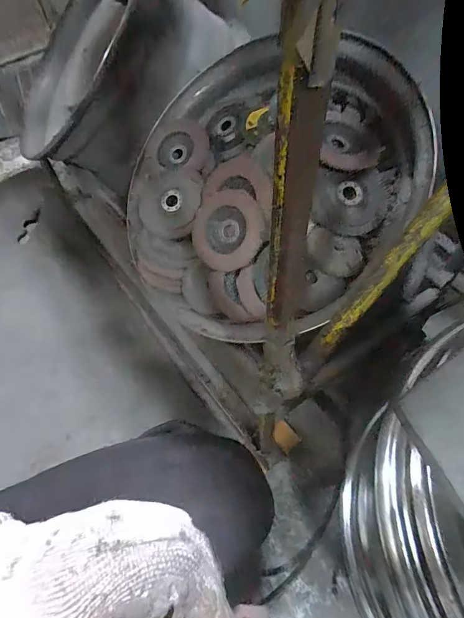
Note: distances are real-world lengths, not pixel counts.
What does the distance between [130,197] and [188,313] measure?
0.20 meters

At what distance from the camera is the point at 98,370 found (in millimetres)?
735

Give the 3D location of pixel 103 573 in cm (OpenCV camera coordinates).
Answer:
(-5.5, 11.3, 17.1)

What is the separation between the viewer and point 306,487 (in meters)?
0.61

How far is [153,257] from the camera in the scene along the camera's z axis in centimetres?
51.9

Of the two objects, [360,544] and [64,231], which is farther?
[64,231]

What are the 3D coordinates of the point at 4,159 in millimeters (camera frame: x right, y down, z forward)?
(-590, -387, 1036)

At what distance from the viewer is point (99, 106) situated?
54.0 cm

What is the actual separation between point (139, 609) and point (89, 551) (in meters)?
0.03

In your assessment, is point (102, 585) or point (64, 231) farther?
point (64, 231)

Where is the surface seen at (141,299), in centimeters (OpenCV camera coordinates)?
(-18.2, -1.8, 80.6)

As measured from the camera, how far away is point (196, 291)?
509 millimetres

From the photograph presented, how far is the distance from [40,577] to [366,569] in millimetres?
514

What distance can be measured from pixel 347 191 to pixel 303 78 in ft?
1.12

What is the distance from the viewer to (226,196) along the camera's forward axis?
0.49 meters

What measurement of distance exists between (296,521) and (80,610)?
49.5 cm

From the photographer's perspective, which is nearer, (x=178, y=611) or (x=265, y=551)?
(x=178, y=611)

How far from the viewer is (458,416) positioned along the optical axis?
0.689ft

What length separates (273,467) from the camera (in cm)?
63.3

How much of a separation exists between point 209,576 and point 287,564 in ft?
1.51

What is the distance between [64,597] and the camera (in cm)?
16.8

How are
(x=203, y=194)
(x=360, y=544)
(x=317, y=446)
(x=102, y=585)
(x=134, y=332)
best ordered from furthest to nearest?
1. (x=134, y=332)
2. (x=317, y=446)
3. (x=360, y=544)
4. (x=203, y=194)
5. (x=102, y=585)

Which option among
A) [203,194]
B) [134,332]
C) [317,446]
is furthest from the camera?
[134,332]
